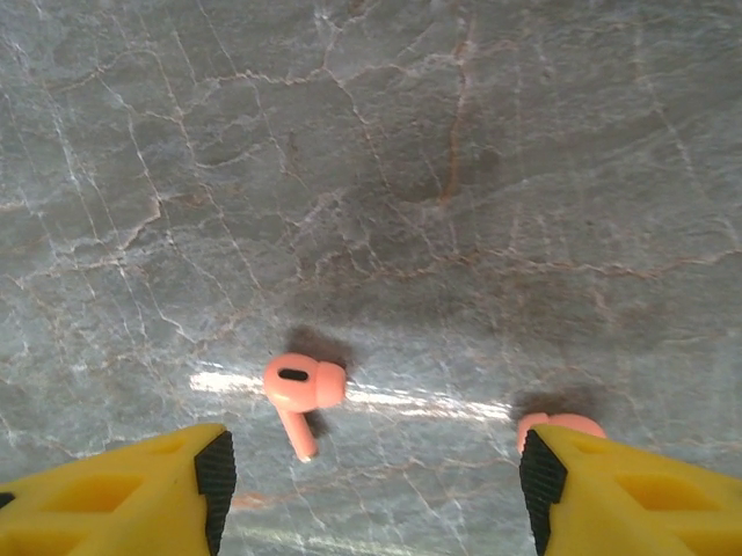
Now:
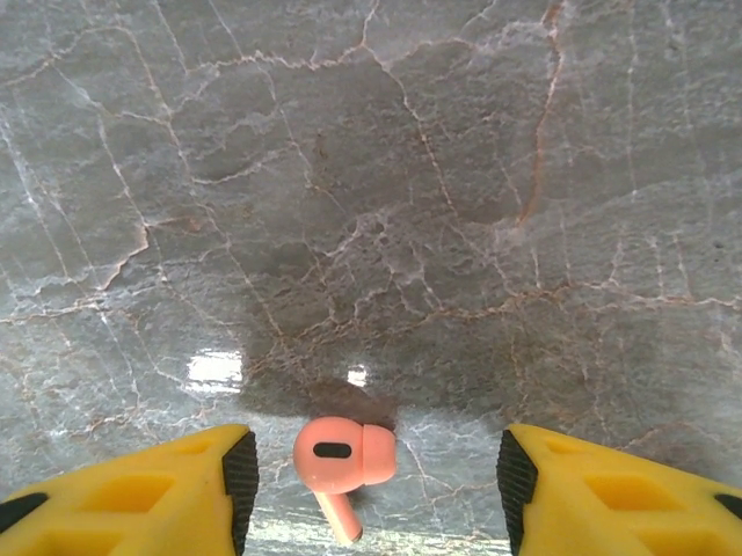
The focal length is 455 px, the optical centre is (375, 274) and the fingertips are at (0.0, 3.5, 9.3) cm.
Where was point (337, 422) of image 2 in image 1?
[299, 357]
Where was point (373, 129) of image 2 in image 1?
[331, 129]
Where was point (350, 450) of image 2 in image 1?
[307, 376]
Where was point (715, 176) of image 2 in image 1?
[583, 170]
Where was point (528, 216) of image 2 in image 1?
[446, 197]
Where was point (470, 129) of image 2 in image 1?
[402, 130]
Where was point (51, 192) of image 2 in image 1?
[89, 172]
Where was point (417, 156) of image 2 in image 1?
[364, 150]
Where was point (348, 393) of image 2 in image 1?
[310, 337]
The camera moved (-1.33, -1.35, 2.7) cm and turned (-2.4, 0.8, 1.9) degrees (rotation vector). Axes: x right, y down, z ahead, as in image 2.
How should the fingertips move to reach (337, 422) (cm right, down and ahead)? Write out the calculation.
Match in image 1: (299, 357)
Lens distortion: small
Corrected for the turn = (299, 357) rotated by (2.4, -0.8, -1.9) degrees = (295, 340)
Parallax in y = 340 − 422 = -82 px
Pixels from centre = 340 − 274 = 66 px
Depth = (focal length × move down − pixels from centre × move ahead) ÷ parallax = (455 × (-1.35) − 66 × 2.7) ÷ (-82) = (-614.25 − 178.2) ÷ (-82) = -792.45 ÷ (-82) = 9.7 cm
Right of the camera = (x − centre x) × depth ÷ focal length = (337 − 375) × 9.7 ÷ 455 = -0.8 cm
Down from the camera = (y − centre y) × depth ÷ focal length = (422 − 274) × 9.7 ÷ 455 = 3.2 cm
Offset = (right, down, depth) − fingertips = (-0.8, 3.2, 9.7) − (0.0, 3.5, 9.3) = (-0.8, -0.3, 0.4) cm
Would closing now pinch that exact spot? yes
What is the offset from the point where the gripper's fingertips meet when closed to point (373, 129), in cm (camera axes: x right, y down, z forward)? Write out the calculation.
Match in image 1: (331, 129)
Lens distortion: small
Corrected for the turn = (331, 129) rotated by (2.4, -0.8, -1.9) degrees = (319, 109)
Parallax in x = 319 − 373 = -54 px
Pixels from centre = 319 − 375 = -56 px
Depth = (focal length × move right − pixels from centre × move ahead) ÷ parallax = (455 × (-1.33) − (-56) × 2.7) ÷ (-54) = (-605.15 − (-151.2)) ÷ (-54) = -453.95 ÷ (-54) = 8.4 cm
Right of the camera = (x − centre x) × depth ÷ focal length = (373 − 375) × 8.4 ÷ 455 = 0.0 cm
Down from the camera = (y − centre y) × depth ÷ focal length = (129 − 274) × 8.4 ÷ 455 = -2.7 cm
Offset = (right, down, depth) − fingertips = (0.0, -2.7, 8.4) − (0.0, 3.5, 9.3) = (0.0, -6.2, -0.9) cm
Would closing now pinch that exact spot? no
